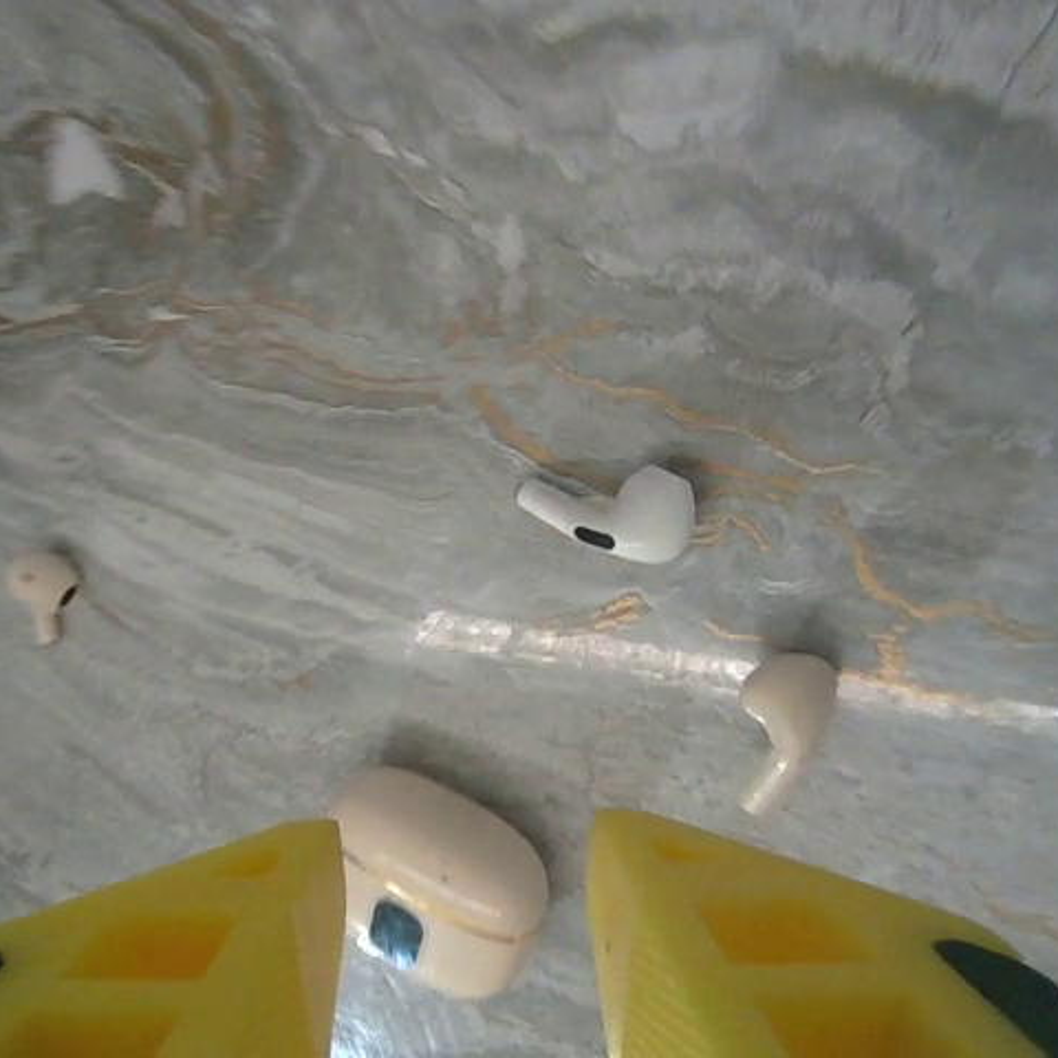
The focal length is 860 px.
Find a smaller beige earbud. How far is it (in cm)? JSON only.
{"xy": [42, 589], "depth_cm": 22.8}
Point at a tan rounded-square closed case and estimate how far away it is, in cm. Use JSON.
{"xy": [435, 880], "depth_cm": 17.8}
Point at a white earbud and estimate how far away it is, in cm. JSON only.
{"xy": [613, 514], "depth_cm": 14.7}
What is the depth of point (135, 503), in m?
0.22
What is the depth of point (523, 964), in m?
0.20
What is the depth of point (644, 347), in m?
0.15
